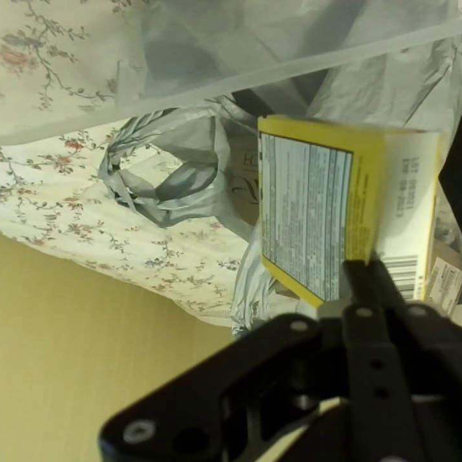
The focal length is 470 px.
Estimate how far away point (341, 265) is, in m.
0.17
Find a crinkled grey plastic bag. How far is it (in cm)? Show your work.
Location: (194, 130)
Endpoints: (102, 161), (227, 167)
Span in the image = sqrt((227 - 102)^2 + (167 - 161)^2) = 125 px
True span ≈ 10.3 cm
Distance from the camera = focal length * true span / span in the image = 470 * 10.3 / 125 = 38.7 cm
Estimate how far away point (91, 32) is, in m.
0.51
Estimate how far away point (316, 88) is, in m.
0.39
